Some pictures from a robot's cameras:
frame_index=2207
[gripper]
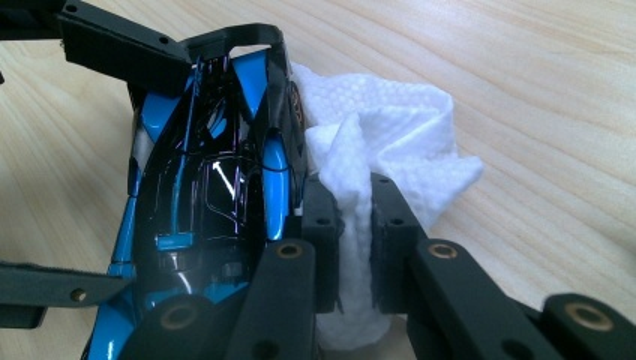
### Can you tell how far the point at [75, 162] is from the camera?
6.4 inches

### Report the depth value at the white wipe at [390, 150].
3.8 inches

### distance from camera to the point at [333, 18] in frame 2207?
6.7 inches

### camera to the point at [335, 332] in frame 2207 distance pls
3.2 inches

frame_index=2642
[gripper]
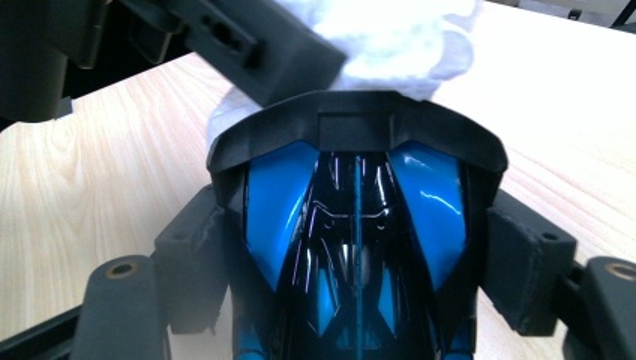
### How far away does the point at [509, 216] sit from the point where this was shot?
2.8 inches

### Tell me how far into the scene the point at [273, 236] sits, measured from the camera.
2.9 inches

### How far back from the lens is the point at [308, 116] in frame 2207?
4.5 inches

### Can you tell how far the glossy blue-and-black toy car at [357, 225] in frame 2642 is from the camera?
2.9 inches

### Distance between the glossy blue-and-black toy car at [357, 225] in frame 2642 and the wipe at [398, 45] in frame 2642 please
1.8 inches

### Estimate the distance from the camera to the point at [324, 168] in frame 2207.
3.5 inches

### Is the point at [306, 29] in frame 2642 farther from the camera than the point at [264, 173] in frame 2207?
no

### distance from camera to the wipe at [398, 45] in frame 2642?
3.2 inches

